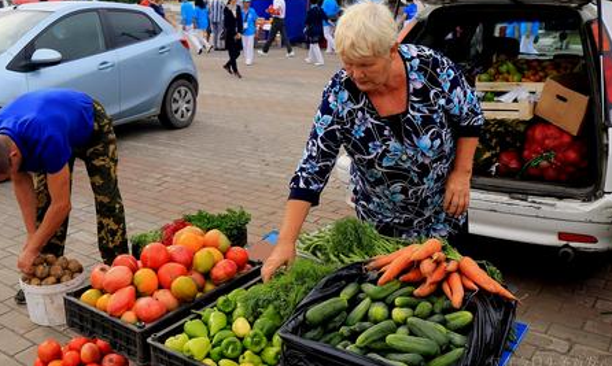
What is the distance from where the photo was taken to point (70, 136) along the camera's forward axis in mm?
3684

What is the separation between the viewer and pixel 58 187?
3315 mm

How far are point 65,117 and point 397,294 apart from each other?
2341 mm

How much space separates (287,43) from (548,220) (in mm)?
17261

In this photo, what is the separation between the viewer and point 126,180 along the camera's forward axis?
6.71 metres

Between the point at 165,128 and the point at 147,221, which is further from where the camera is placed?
the point at 165,128

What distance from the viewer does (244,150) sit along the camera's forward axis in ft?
26.5

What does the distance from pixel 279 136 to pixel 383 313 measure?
6.84 m

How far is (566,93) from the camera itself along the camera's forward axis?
450cm

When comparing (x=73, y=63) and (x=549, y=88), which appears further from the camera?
(x=73, y=63)

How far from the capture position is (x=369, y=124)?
2.61 meters

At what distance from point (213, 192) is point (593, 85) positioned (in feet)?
12.3

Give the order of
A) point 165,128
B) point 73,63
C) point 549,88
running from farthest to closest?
point 165,128
point 73,63
point 549,88

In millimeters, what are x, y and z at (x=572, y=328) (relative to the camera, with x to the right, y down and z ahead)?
(1629, 887, 3849)

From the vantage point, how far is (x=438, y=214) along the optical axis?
9.77 feet

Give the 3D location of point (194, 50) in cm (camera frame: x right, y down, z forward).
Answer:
(-388, -462, 2085)

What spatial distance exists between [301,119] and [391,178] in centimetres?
723

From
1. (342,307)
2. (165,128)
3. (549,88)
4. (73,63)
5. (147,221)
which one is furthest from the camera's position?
(165,128)

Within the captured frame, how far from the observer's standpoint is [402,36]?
4724 mm

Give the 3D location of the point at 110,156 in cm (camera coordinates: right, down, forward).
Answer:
(-131, -17, 403)

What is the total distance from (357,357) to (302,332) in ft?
0.83

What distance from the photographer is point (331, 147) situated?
8.76 feet

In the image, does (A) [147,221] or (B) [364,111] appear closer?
(B) [364,111]
